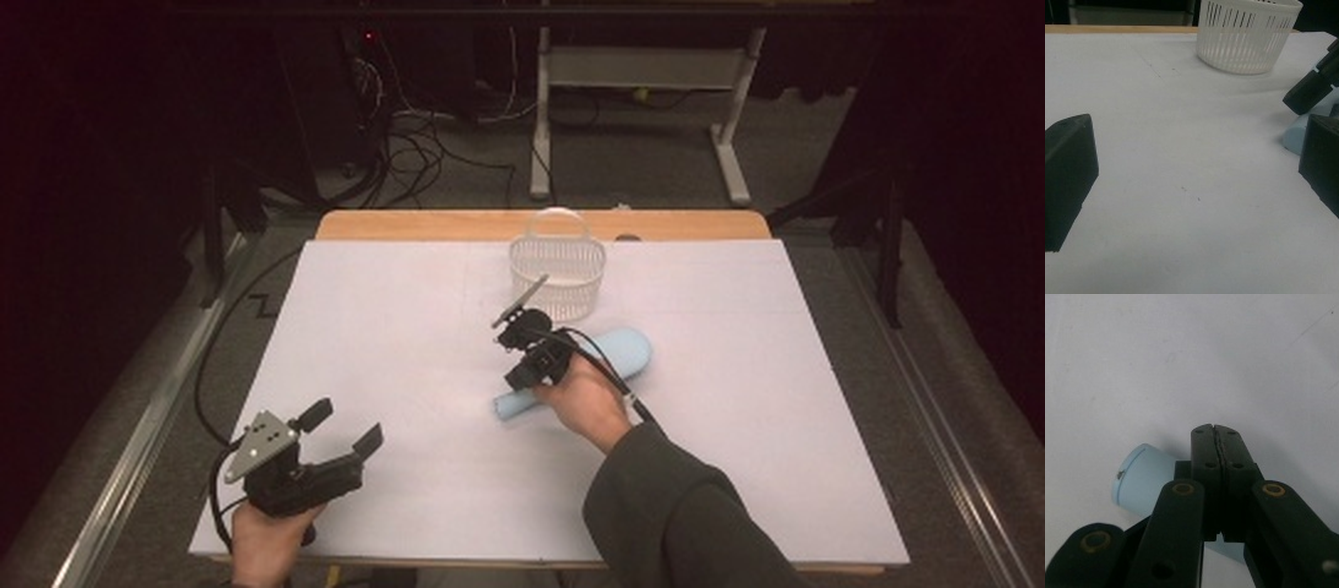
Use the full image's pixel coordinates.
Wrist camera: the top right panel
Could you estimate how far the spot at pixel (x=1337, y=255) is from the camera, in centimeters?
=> approximately 17.8 cm
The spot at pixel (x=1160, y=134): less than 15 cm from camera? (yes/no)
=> no
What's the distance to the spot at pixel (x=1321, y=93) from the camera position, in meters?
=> approximately 0.246 m
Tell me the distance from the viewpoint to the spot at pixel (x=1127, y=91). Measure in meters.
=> approximately 0.289 m
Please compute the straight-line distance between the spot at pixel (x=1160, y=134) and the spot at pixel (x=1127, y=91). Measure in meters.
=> approximately 0.080 m
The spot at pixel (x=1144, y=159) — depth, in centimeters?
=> approximately 21.1 cm
